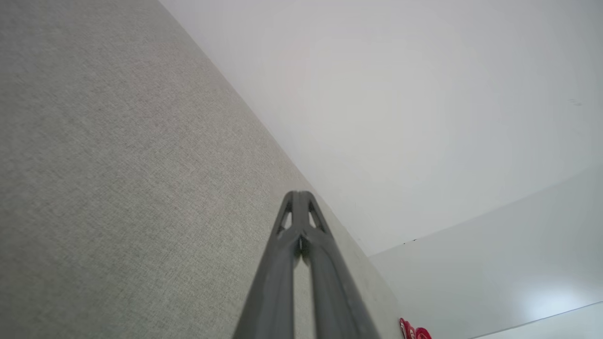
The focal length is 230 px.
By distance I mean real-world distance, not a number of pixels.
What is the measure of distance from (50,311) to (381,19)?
59.6 cm

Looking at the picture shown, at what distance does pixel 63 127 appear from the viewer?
15.5cm

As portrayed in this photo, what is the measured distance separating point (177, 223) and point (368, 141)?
527mm

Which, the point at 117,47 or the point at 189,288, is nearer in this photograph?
the point at 189,288

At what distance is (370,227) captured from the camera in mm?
791

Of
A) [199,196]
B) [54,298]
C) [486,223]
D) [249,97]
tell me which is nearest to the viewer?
[54,298]

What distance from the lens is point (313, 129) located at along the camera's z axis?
2.006 feet

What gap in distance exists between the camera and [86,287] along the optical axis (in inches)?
5.10

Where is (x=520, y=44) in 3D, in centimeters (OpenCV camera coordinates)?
(46.0, -24.7, 46.1)

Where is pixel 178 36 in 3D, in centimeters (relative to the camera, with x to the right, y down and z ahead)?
(-18.7, -19.4, 34.9)

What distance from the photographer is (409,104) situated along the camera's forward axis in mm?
562

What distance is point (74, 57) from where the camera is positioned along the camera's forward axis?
7.31 inches

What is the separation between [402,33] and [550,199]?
72.3cm

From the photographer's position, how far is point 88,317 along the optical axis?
125mm

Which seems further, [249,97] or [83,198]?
[249,97]

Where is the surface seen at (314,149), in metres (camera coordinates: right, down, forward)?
(0.039, -0.036, 0.642)

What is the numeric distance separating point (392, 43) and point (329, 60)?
0.137 m

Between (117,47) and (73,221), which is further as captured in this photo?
(117,47)

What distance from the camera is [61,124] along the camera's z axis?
0.506 feet

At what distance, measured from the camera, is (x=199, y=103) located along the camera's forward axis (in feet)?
0.974

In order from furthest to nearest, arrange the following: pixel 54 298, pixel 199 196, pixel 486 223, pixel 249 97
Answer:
pixel 486 223, pixel 249 97, pixel 199 196, pixel 54 298

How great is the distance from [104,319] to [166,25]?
37.1cm
